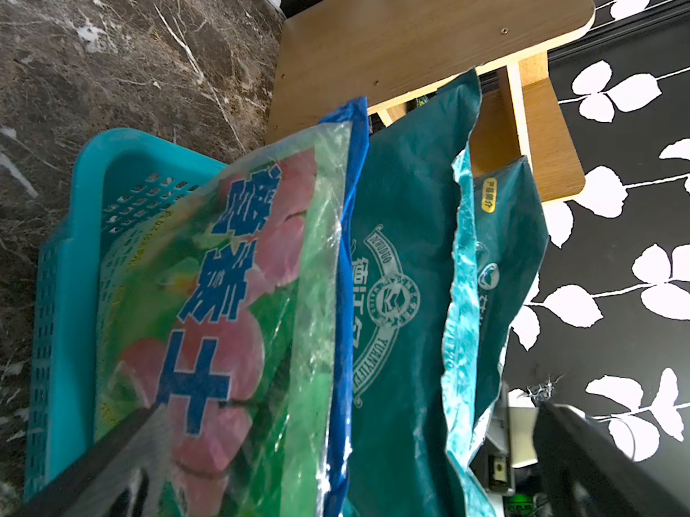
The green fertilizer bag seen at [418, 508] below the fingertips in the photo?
yes
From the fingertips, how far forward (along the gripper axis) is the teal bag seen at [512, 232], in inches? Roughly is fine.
7
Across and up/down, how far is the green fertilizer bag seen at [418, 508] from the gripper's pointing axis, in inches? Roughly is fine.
1 to the right and 2 down
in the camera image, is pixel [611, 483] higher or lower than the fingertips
lower
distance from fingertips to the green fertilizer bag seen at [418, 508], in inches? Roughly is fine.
2
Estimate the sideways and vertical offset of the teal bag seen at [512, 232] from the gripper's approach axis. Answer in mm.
114 to the right and 48 down
